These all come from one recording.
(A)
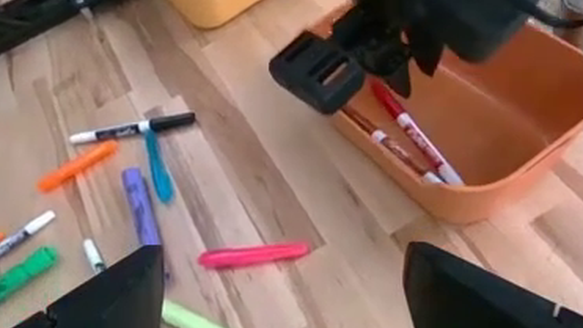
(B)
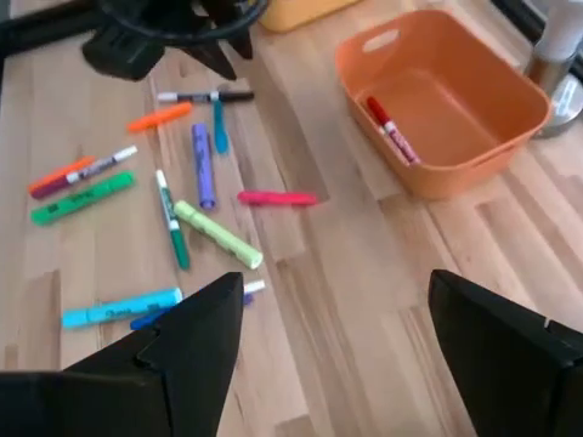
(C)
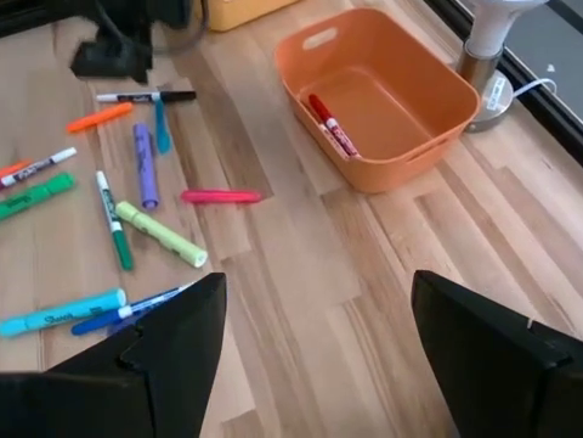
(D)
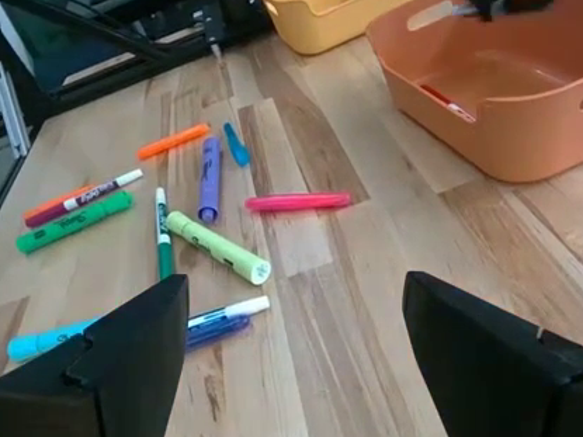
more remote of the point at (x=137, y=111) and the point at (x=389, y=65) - The point at (x=137, y=111).
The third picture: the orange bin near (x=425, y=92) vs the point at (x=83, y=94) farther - The point at (x=83, y=94).
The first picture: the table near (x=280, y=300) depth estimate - 39 cm.
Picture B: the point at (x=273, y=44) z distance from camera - 57 cm.
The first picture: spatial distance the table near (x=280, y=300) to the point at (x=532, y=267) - 18 cm.
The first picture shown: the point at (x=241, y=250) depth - 40 cm.
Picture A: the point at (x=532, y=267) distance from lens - 37 cm.
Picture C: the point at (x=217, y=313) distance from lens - 9 cm.
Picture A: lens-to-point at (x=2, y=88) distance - 59 cm.
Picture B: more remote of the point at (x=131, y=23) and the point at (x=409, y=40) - The point at (x=409, y=40).
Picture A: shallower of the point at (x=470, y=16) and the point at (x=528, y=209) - The point at (x=470, y=16).
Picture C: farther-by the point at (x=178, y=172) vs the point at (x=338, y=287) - 8 cm.
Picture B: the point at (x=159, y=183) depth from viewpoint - 46 cm.
